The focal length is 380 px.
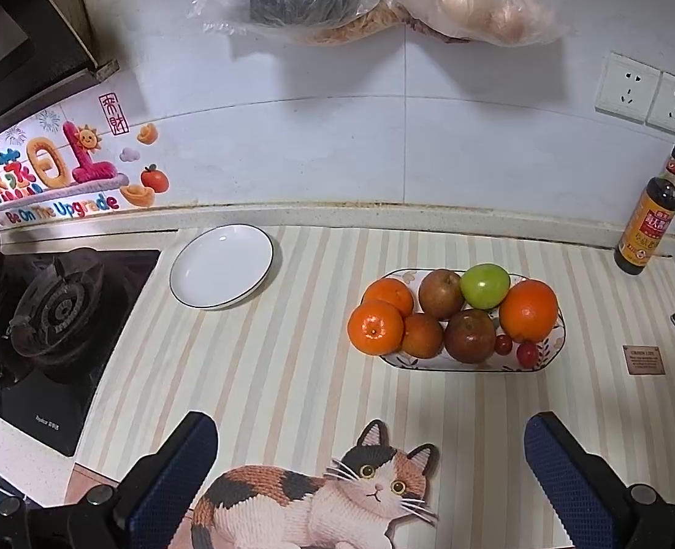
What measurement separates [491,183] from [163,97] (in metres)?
0.52

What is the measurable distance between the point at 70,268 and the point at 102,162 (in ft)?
0.71

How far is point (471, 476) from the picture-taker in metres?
0.35

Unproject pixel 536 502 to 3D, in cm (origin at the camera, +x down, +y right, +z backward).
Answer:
(24.8, 21.6, -31.5)

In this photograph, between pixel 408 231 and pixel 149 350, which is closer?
pixel 149 350

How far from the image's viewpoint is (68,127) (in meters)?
0.53

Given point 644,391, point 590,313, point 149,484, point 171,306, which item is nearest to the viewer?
point 149,484

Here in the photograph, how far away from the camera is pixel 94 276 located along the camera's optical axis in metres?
0.56

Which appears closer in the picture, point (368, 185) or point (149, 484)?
point (149, 484)

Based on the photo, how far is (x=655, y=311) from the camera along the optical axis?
44.8 cm

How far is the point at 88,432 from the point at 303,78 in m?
0.58

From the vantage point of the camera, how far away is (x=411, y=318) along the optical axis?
0.43 meters

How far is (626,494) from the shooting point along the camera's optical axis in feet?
0.18

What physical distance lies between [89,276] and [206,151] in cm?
30.4

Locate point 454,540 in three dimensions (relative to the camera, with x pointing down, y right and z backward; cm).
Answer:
(27.5, 11.7, -30.6)

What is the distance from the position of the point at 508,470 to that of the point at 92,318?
2.209 feet

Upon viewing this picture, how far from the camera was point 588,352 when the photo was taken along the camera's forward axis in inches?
16.76

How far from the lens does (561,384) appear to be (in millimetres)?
403

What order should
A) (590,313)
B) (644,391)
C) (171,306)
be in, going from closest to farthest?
(644,391) < (590,313) < (171,306)

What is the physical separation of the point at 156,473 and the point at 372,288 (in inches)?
15.75

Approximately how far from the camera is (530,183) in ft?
1.68

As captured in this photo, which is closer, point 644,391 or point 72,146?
point 644,391

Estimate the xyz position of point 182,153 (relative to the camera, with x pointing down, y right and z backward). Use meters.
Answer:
(-0.205, -0.261, -0.571)
